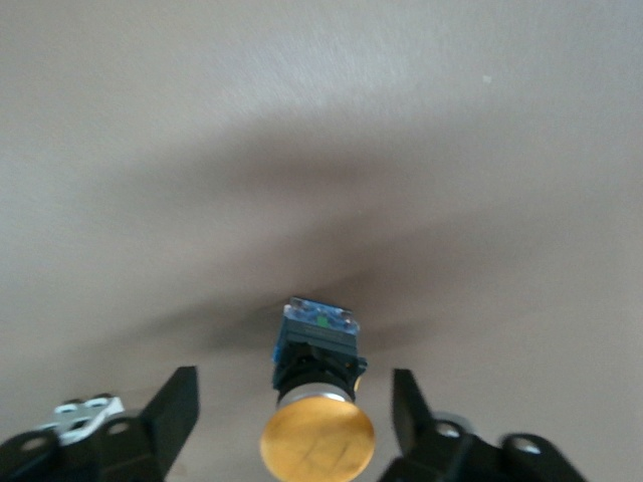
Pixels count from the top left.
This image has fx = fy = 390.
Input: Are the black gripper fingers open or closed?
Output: Open
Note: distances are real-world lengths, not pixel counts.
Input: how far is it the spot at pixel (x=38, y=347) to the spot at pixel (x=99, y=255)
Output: The spot at pixel (x=38, y=347) and the spot at pixel (x=99, y=255) sit about 66 mm from each other.
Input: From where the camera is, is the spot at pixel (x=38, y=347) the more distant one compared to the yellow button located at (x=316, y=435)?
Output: Yes
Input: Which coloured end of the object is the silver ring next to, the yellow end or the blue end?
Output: Yellow
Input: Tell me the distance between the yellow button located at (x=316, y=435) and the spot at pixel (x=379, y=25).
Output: The estimated distance from the spot at pixel (x=379, y=25) to the yellow button located at (x=316, y=435) is 161 mm.
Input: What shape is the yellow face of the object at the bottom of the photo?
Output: The yellow face is round.
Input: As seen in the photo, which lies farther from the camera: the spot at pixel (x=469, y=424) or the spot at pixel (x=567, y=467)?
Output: In this photo, of the spot at pixel (x=469, y=424) and the spot at pixel (x=567, y=467), the more distant one is the spot at pixel (x=469, y=424).
